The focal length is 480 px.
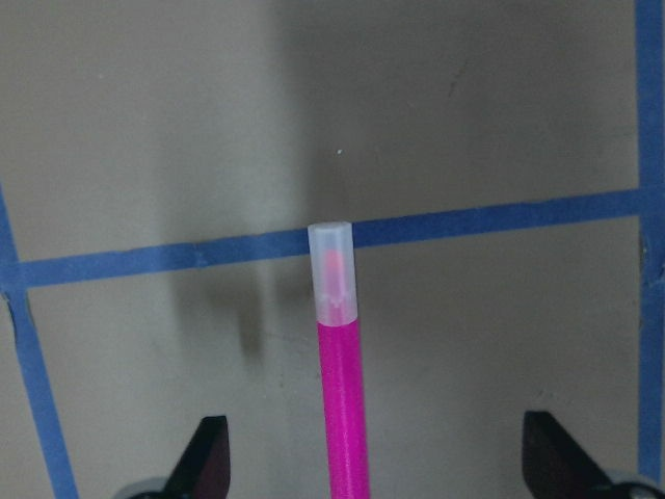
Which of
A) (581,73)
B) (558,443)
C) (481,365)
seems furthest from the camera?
(481,365)

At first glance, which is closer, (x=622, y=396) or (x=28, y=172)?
(x=28, y=172)

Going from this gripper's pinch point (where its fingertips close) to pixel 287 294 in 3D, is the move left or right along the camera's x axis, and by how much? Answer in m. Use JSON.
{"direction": "left", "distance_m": 0.031}

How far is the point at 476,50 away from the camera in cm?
16.8

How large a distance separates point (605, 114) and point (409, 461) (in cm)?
15.3

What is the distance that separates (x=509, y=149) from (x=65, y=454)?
21.1 cm

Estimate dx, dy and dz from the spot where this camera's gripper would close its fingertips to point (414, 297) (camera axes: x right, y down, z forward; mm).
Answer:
(18, -40, 25)

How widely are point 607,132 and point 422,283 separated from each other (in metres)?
0.09

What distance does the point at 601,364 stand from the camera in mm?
192

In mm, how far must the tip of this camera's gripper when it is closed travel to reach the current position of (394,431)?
41

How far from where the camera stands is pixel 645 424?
198mm

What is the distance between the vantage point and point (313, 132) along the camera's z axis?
17.2 cm

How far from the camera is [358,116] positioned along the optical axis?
0.562 ft

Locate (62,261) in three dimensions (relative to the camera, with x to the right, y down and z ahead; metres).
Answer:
(-0.102, 0.004, 0.180)

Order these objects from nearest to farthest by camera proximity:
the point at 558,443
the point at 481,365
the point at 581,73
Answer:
1. the point at 558,443
2. the point at 581,73
3. the point at 481,365

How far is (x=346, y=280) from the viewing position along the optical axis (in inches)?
6.89

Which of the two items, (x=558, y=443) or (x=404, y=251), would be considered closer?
(x=558, y=443)

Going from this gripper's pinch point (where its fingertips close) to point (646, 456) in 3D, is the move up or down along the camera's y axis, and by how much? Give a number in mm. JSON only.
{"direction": "down", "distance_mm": 29}

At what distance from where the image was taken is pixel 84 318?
0.18 meters

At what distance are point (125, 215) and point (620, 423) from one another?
0.21 metres

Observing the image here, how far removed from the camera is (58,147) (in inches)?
6.75

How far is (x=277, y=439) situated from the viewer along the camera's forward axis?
0.642 ft

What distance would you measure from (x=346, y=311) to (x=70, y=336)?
107 mm

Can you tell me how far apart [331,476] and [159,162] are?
0.460 ft

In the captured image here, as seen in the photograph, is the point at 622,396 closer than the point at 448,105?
No

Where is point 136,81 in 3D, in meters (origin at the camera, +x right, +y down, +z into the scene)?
(-0.069, -0.059, 0.168)

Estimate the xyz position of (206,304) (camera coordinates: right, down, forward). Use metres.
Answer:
(-0.049, 0.020, 0.184)
